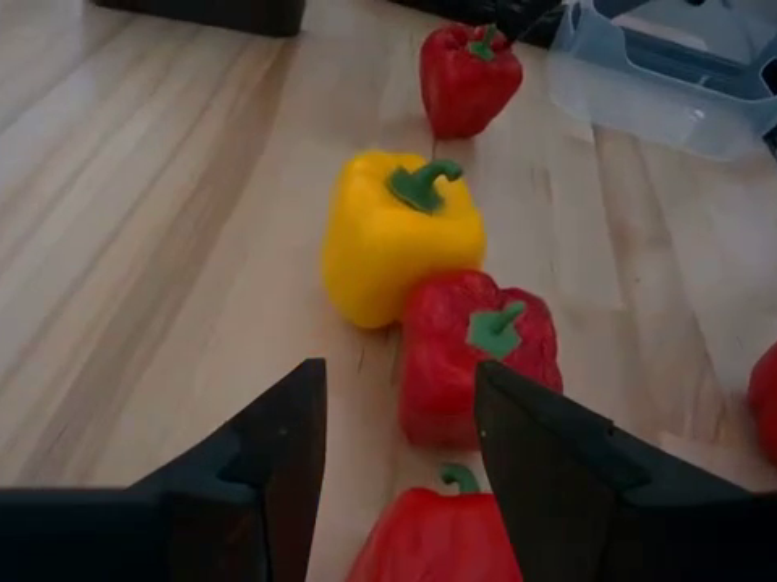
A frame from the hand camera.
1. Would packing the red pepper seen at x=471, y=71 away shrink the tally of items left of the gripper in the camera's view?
no
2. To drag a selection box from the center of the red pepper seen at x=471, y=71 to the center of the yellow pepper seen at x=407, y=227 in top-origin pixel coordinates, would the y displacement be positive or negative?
positive
